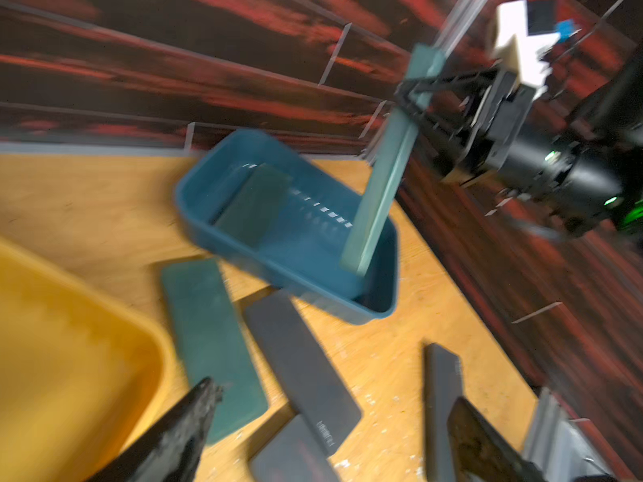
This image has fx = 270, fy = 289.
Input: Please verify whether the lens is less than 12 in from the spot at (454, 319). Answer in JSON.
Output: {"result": false}
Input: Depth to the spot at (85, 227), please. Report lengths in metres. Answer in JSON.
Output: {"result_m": 0.37}
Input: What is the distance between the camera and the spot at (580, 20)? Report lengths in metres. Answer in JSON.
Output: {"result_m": 0.45}
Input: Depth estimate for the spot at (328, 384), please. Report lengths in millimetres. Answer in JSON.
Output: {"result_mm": 338}
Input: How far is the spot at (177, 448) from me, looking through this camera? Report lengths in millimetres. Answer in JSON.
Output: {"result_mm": 66}
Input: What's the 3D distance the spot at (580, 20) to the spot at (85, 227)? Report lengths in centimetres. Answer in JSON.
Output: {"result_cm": 84}
